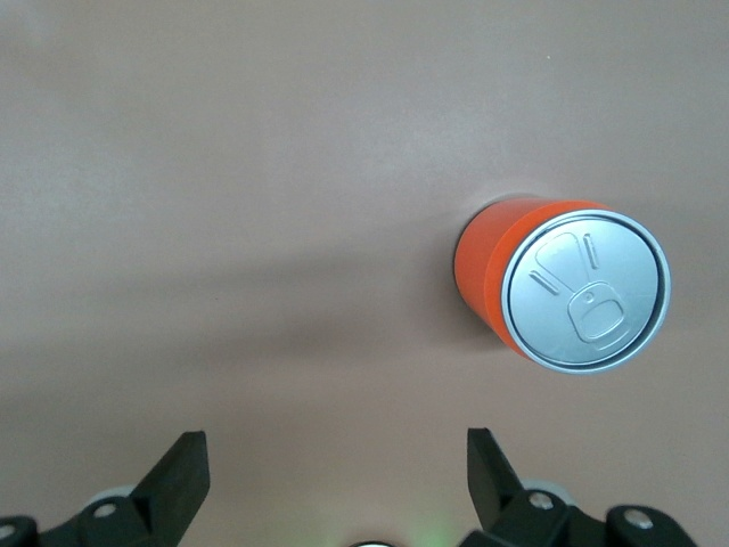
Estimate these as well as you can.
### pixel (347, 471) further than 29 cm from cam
Yes

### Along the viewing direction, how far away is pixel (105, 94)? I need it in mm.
596 mm

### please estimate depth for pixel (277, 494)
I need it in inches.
28 in

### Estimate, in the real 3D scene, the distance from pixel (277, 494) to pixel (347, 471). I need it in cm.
12 cm

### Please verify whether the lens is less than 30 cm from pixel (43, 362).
No

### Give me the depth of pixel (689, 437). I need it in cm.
67 cm

